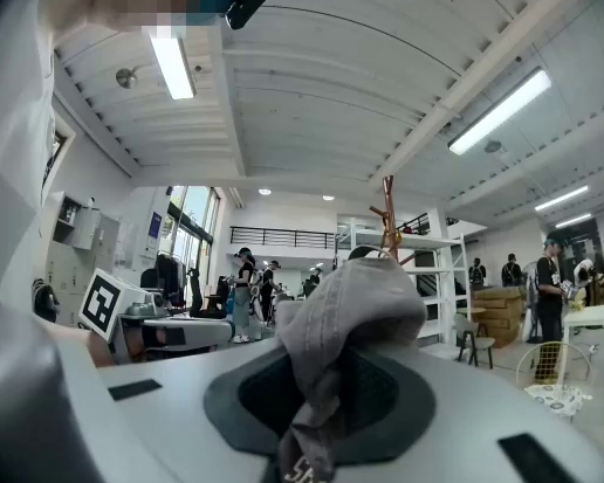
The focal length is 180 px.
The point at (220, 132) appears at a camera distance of six feet.
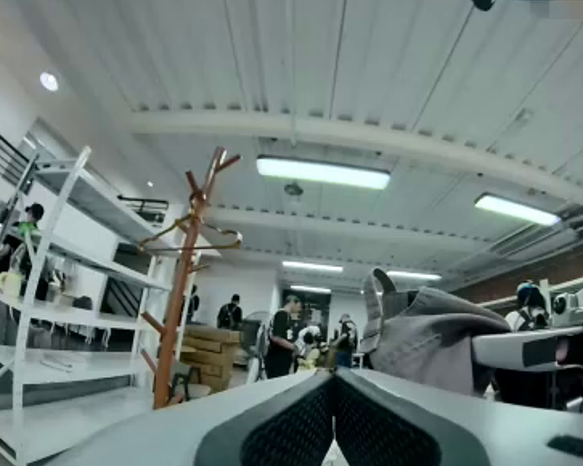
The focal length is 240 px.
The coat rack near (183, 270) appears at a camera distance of two feet.
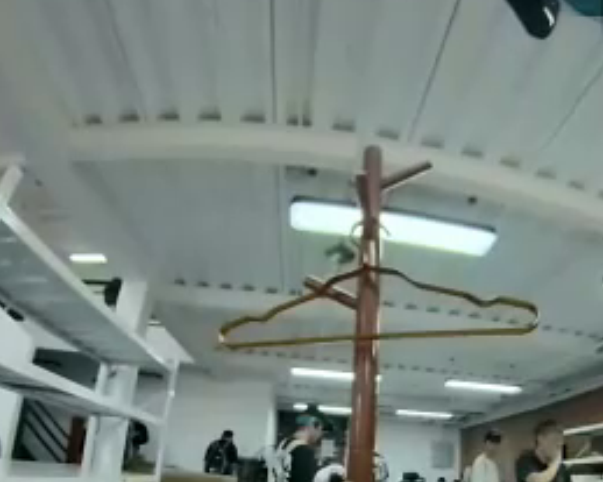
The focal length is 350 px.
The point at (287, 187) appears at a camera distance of eight feet.
